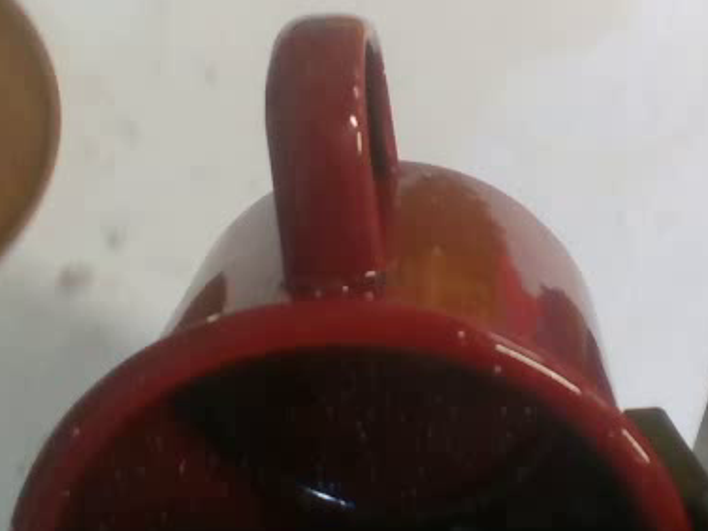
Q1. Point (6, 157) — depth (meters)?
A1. 0.404 meters

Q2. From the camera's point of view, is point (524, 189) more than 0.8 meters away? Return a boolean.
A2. false

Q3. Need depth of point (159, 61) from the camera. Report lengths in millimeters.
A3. 437 millimeters

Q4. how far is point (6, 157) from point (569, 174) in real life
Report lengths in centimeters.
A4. 21.2 centimeters

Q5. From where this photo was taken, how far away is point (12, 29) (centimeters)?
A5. 41.3 centimeters

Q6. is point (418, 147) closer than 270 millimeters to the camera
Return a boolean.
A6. false

